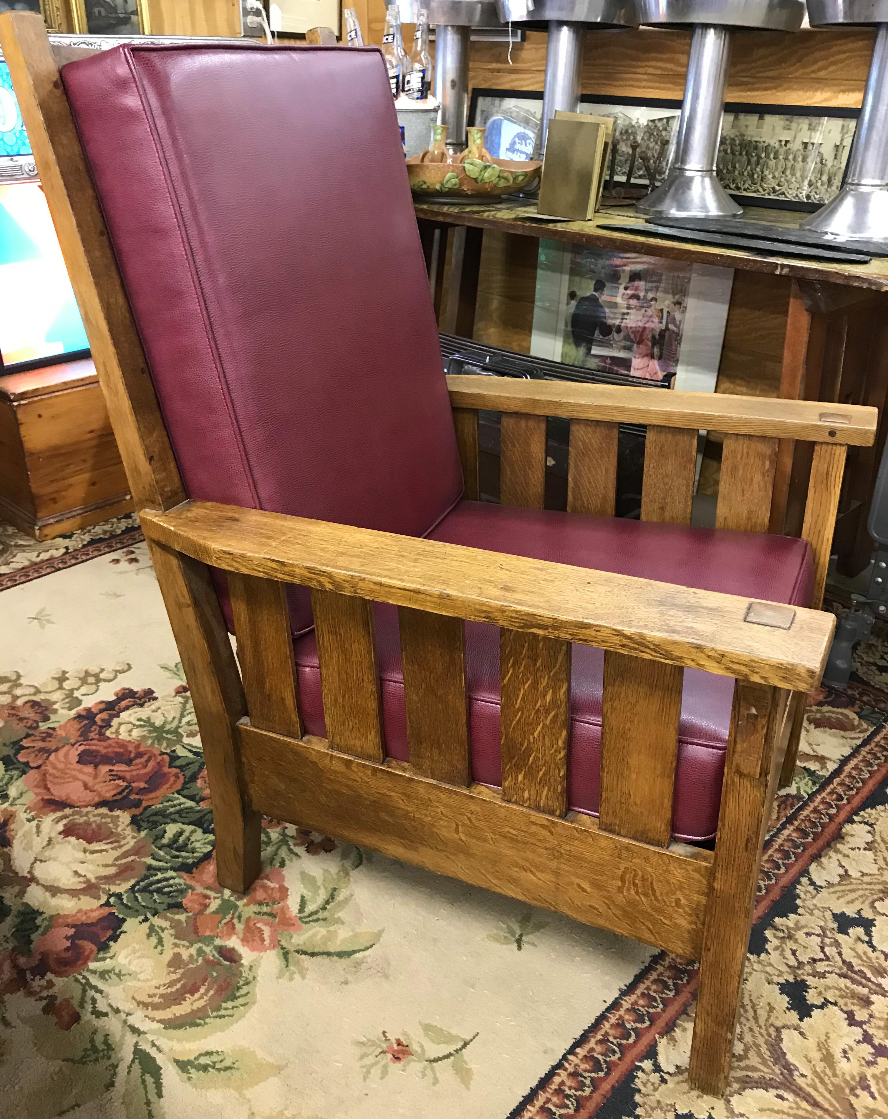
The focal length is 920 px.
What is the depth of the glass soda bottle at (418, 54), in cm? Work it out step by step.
Edges: (426, 10), (411, 99)
True size: about 18.7 cm
Apparent size = sqrt((426 - 411)^2 + (99 - 10)^2) = 90 px
Depth = focal length * true size / apparent size = 920 * 18.7 / 90 = 191.2 cm
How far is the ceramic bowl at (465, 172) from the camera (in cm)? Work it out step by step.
Edges: (407, 173), (538, 173)
True size: about 23.6 cm
Apparent size = 538 - 407 = 131 px
Depth = focal length * true size / apparent size = 920 * 23.6 / 131 = 165.7 cm
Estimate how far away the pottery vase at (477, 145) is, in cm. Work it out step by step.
Edges: (475, 127), (475, 159)
True size: about 6.0 cm
Apparent size = 159 - 127 = 32 px
Depth = focal length * true size / apparent size = 920 * 6.0 / 32 = 172.5 cm
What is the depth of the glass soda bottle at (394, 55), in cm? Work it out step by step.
Edges: (386, 8), (401, 94)
True size: about 18.0 cm
Apparent size = sqrt((401 - 386)^2 + (94 - 8)^2) = 87 px
Depth = focal length * true size / apparent size = 920 * 18.0 / 87 = 190.3 cm
